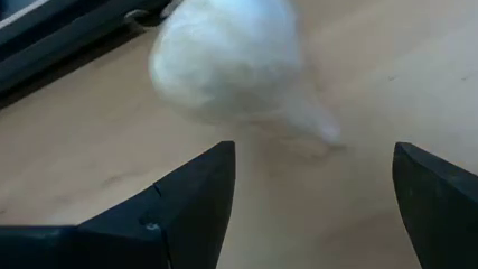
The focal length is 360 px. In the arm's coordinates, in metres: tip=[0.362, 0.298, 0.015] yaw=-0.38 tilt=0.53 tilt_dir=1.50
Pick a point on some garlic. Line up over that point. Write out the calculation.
Garlic: at (235, 49)
Where the gripper would land: (311, 159)
Offset right in the image ~ -0.016 m
Offset up in the image ~ 0.030 m
Image right, in the arm's axes = (cos(yaw), sin(yaw)) = (cos(-0.38), sin(-0.38)) = (0.929, -0.371)
Image up, in the arm's axes = (-sin(yaw), cos(yaw)) = (0.371, 0.929)
Move = offset right * image right + offset up * image up = -0.016 * (0.929, -0.371) + 0.030 * (0.371, 0.929) = (-0.004, 0.034) m
New position = tip + move = (0.362, 0.298) + (-0.004, 0.034) = (0.358, 0.332) m
Length of the move = sqrt((-0.004)**2 + 0.034**2) = 0.034 m
Lined up already (within 0.02 m)? 0.034 >= 0.02, so no
